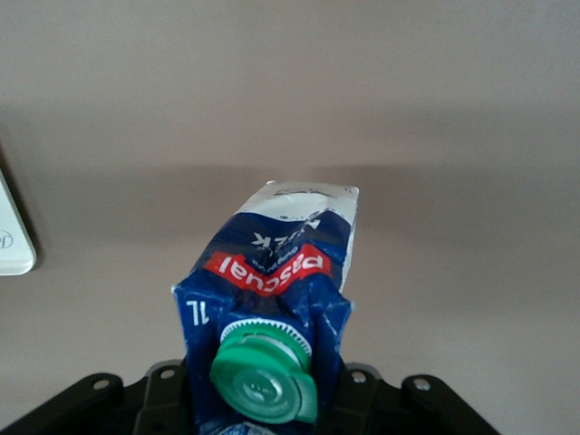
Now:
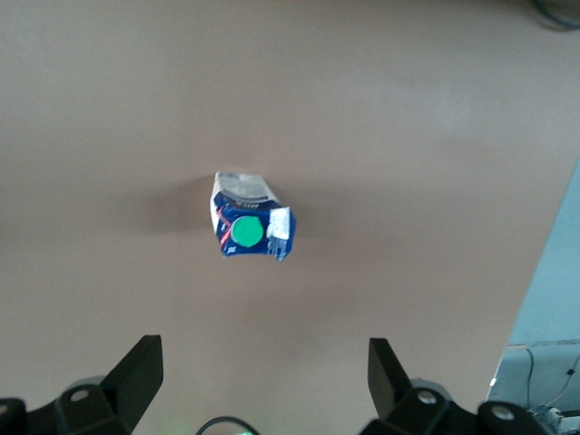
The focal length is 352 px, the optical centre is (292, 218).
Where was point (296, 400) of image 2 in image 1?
hidden
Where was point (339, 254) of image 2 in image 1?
[460, 241]
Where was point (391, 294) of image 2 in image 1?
[538, 293]
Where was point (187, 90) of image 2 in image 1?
[237, 28]
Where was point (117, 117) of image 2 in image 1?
[155, 79]
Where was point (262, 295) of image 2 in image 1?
[353, 292]
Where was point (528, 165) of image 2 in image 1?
out of view
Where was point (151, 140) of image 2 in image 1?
[200, 105]
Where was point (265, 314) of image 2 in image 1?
[358, 312]
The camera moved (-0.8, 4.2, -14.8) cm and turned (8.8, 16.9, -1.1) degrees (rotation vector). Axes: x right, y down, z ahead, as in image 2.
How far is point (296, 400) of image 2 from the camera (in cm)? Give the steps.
Match in image 1: hidden, so can't triangulate
Estimated depth ~ 70.9 cm
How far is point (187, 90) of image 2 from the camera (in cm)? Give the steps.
Match in image 1: (237, 28)
Lens distortion: small
Without the rotation = (237, 28) rotated by (-8.8, -16.9, 1.1) degrees = (134, 78)
Shift in x = 134 - 187 = -53 px
Pixels from centre = 134 - 292 = -158 px
Depth = (focal length * move right - pixels from centre * move ahead) / shift = (352 * (-0.8) - (-158) * (-14.8)) / (-53) = (-281.6 - 2338.4) / (-53) = -2620 / (-53) = 49.4 cm
